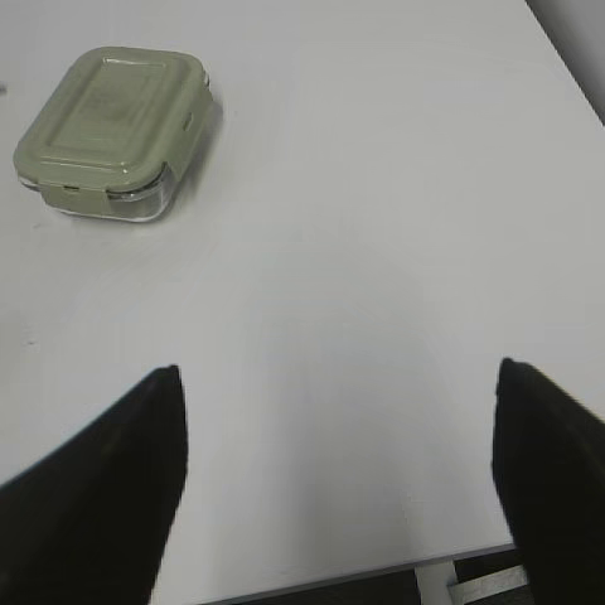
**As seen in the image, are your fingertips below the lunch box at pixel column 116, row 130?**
yes

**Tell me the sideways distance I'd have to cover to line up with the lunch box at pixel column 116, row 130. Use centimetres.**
left by 14.0 cm

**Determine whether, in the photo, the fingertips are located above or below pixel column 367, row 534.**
above

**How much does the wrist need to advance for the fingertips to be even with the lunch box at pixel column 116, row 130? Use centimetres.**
31.6 cm

